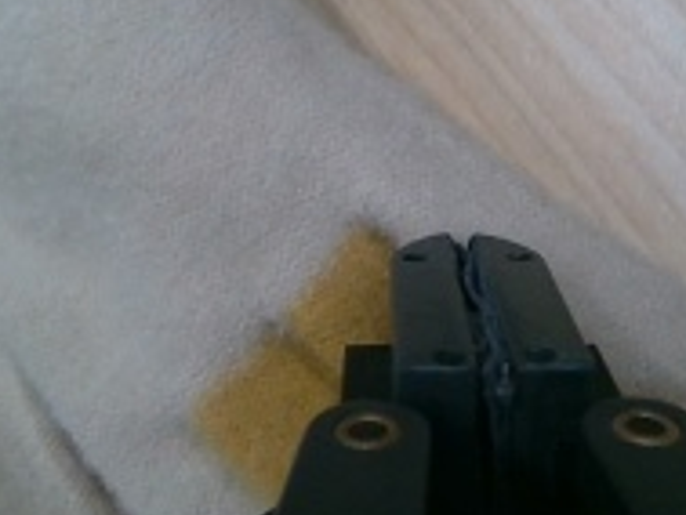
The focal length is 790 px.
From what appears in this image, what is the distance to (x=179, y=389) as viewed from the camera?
0.329 ft

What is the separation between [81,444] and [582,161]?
8.1cm

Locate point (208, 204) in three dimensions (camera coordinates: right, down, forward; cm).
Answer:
(-1.7, -0.7, 10.2)

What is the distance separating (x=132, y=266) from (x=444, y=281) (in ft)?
0.139

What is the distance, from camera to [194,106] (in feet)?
0.333

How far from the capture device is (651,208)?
0.372 ft

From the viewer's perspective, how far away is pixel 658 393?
0.295 ft

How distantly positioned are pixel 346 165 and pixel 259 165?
0.44 inches

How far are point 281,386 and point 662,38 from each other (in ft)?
0.258

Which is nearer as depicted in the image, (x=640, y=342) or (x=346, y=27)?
(x=640, y=342)

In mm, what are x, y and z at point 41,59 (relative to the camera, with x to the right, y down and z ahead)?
(-42, -28, 113)

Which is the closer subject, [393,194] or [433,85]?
[393,194]

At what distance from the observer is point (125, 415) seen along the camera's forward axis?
0.334ft

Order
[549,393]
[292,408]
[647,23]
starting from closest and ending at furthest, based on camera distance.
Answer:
[549,393] < [292,408] < [647,23]

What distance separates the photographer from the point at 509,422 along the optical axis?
0.243 feet

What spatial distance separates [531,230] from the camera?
0.334ft

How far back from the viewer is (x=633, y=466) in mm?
63

